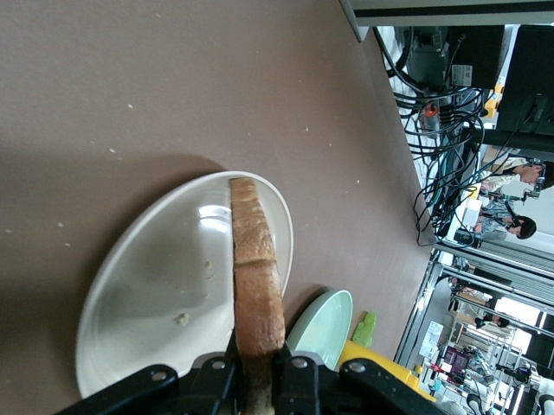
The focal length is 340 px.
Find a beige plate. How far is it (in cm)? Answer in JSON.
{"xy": [156, 303], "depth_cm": 22.7}
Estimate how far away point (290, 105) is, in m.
0.30
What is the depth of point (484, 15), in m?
0.27
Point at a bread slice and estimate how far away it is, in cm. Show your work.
Location: (256, 285)
Opposite edges: (234, 296), (281, 295)
Apparent span = √((281 - 234)² + (296 - 295)²) = 47 px
True span ≈ 1.7 cm
Depth = focal length · true span / apparent span = 340 · 1.7 / 47 = 12.3 cm
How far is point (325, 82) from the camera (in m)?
0.34
